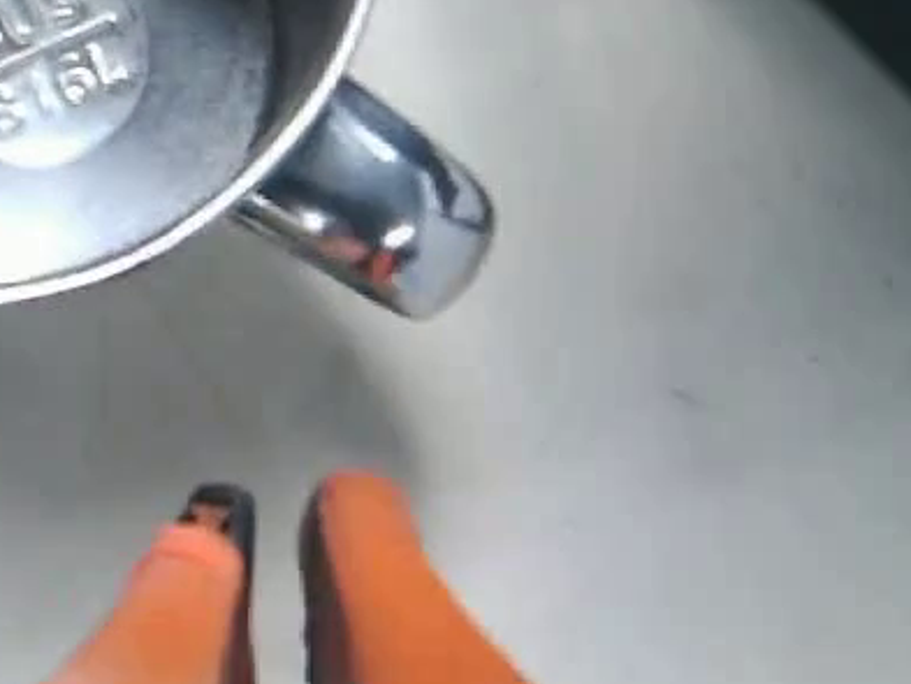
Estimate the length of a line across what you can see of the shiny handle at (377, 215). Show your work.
True size ≈ 1.8 cm
Edge pixels: (331, 274), (435, 143)
Apparent size = √((435 - 331)² + (274 - 143)²) = 167 px
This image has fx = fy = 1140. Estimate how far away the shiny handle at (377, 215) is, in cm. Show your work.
Depth = focal length · true size / apparent size = 1140 · 1.8 / 167 = 12.3 cm
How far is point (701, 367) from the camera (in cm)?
19.4
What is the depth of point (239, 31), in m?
0.188
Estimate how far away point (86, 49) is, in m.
0.185
